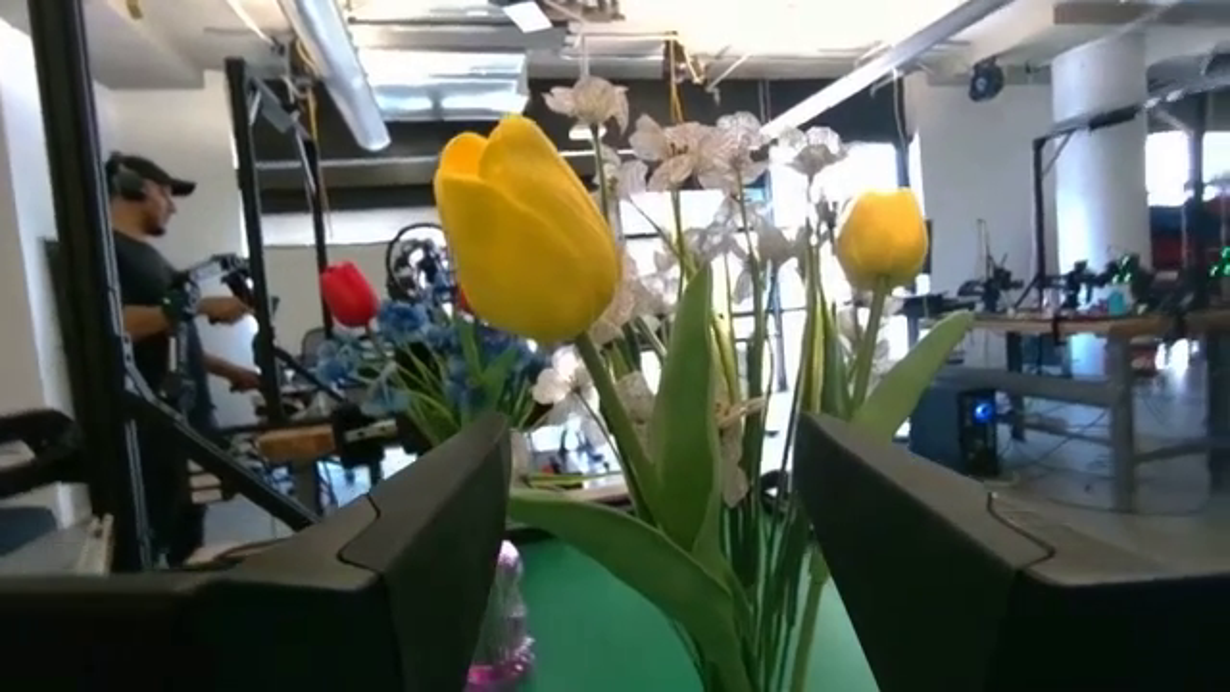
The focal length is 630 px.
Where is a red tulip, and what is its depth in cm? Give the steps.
Location: (348, 295)
Edge pixels: (328, 267), (368, 324)
Size in the image = sqrt((368 - 328)**2 + (324 - 267)**2) = 70 px
Physical size ~ 5.1 cm
Distance from the camera = focal length * physical size / size in the image = 630 * 5.1 / 70 = 45.9 cm
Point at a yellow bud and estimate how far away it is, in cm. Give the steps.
Location: (881, 227)
Edge pixels: (836, 244), (927, 235)
Size in the image = sqrt((927 - 836)**2 + (244 - 235)**2) = 91 px
Physical size ~ 3.4 cm
Distance from the camera = focal length * physical size / size in the image = 630 * 3.4 / 91 = 23.5 cm
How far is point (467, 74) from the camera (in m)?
4.044
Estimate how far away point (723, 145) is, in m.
0.233
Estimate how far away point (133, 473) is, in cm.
65.7
